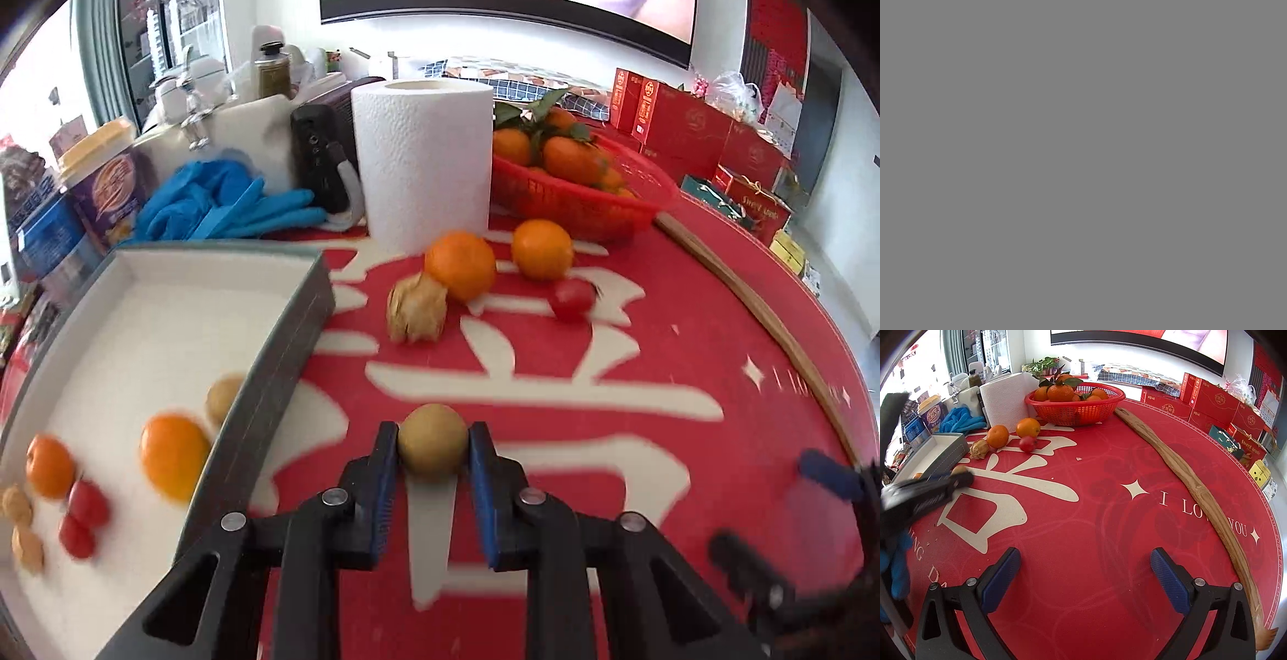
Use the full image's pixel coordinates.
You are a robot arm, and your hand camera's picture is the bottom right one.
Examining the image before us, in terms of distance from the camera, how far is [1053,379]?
20.2 centimetres

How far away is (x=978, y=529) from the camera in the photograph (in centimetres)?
12.4

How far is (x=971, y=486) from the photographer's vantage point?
0.514 feet

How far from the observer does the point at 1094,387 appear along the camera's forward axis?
0.262 metres

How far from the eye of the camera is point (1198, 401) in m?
0.762

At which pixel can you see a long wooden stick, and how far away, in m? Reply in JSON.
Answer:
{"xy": [1197, 487], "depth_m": 0.144}

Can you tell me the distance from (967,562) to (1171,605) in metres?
0.172

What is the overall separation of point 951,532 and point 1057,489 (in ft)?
0.415

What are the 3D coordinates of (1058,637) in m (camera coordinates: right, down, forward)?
(-0.018, 0.091, 0.077)

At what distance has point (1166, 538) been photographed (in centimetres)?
12.0

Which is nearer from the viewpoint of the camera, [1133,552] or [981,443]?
[1133,552]

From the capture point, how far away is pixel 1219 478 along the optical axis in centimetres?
16.8

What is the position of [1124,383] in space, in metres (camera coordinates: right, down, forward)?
(0.355, -1.071, 1.054)

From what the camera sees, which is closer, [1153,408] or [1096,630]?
[1096,630]

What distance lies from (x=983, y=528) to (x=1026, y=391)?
224mm

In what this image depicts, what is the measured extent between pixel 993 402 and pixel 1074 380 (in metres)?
0.135

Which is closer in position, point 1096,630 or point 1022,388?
point 1096,630

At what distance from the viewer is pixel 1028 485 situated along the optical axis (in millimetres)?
154
